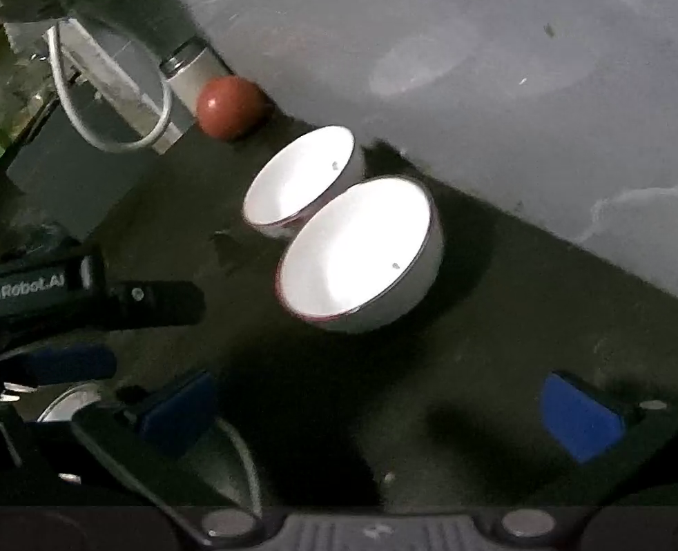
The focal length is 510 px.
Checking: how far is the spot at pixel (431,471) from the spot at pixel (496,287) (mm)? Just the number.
87
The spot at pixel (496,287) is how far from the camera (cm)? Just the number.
23
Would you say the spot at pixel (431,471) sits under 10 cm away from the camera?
nope
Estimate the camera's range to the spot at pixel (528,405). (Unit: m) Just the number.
0.18
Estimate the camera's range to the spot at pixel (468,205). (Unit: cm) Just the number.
27
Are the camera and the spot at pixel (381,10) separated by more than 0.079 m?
yep
